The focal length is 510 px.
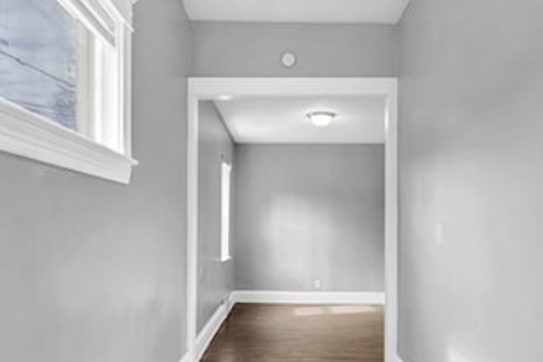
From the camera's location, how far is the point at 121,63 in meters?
2.42

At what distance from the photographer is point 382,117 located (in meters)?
6.33

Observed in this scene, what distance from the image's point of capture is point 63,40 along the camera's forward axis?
201 centimetres

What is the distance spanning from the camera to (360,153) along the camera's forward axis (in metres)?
8.15

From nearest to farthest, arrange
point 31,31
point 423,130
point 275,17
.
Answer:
point 31,31, point 423,130, point 275,17

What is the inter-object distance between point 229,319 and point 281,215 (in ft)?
7.53

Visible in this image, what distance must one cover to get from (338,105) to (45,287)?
15.6ft

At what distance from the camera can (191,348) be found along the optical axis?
12.2ft

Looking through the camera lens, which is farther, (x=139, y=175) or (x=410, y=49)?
(x=410, y=49)

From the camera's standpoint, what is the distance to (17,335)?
1.34 m

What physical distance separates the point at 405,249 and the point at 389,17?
172 centimetres

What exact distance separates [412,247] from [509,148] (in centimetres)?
153

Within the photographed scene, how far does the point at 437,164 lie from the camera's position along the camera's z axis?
2.87 m

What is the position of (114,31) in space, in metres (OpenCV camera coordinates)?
(-0.68, -0.65, 2.41)

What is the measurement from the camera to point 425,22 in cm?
320

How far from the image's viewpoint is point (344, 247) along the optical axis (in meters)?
8.02

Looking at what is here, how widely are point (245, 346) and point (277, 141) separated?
13.2 feet

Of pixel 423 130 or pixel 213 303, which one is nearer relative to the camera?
pixel 423 130

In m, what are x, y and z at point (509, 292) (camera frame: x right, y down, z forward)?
(0.93, 0.43, 1.88)

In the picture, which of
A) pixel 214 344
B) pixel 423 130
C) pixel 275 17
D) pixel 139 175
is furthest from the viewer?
pixel 214 344

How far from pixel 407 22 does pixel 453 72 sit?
1.14 metres

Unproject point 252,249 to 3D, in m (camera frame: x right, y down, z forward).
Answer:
(-0.27, 1.10, 8.04)

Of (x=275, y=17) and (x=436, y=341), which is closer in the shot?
(x=436, y=341)
